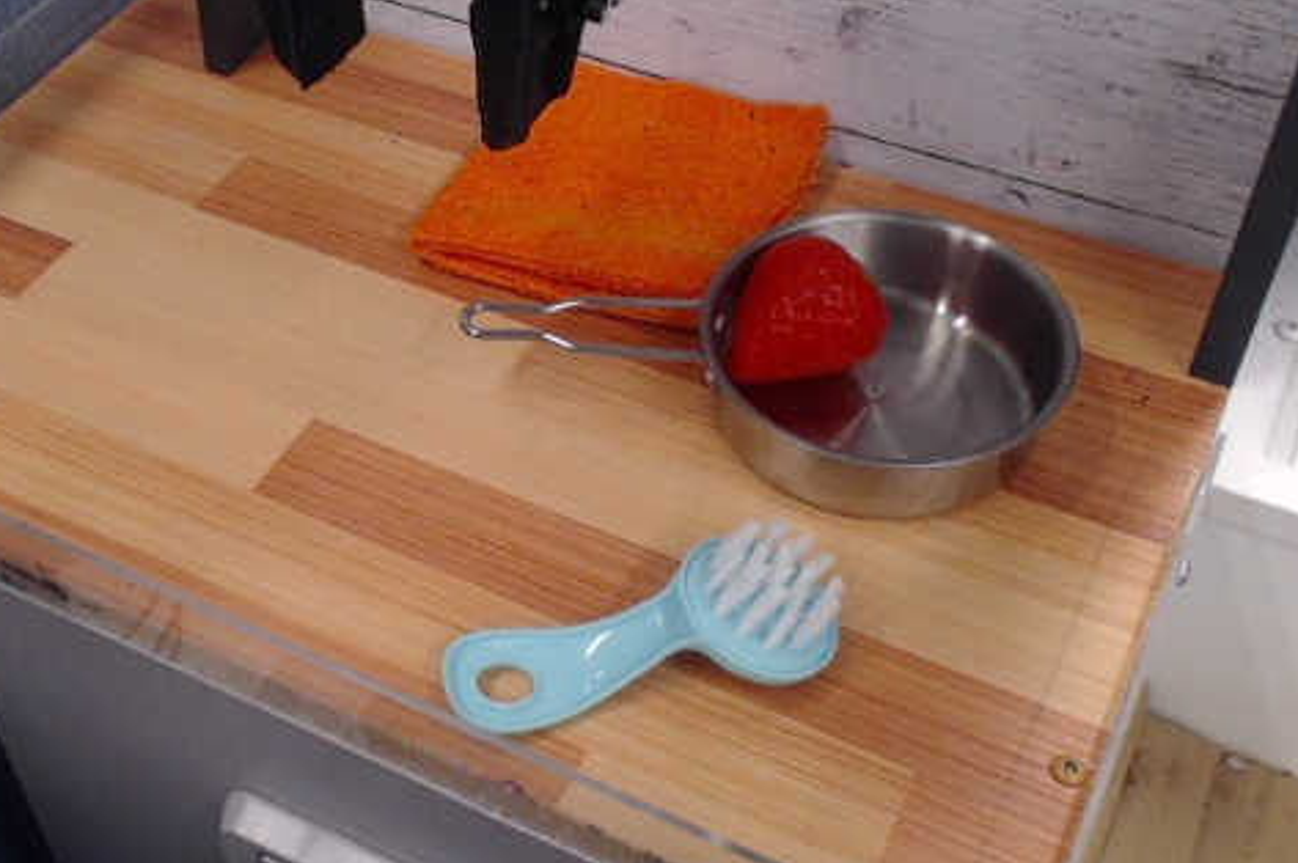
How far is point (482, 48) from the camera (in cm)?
35.9
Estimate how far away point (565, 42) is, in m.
0.380
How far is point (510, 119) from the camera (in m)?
0.372
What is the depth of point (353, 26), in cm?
41.0
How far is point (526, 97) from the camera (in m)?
0.366
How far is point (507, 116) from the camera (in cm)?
37.2
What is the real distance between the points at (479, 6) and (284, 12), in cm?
5.7
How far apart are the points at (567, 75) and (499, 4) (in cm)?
4.2
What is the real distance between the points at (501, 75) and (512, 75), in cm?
0.3
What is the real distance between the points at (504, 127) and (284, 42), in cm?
5.9
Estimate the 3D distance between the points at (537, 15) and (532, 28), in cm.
0.3
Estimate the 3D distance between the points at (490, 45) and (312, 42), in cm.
5.9
